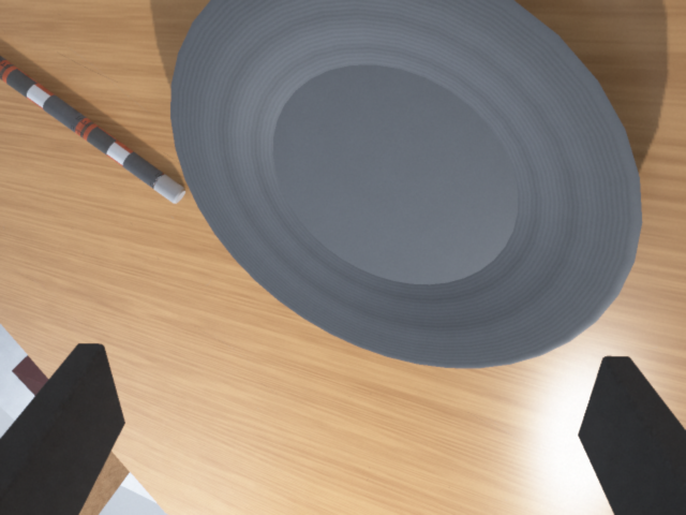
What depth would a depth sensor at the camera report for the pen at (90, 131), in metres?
0.284 m
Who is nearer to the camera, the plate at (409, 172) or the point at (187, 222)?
the plate at (409, 172)
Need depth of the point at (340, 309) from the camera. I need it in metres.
0.283 m
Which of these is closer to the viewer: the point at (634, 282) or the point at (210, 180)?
the point at (634, 282)
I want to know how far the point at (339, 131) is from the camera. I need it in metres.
0.217 m
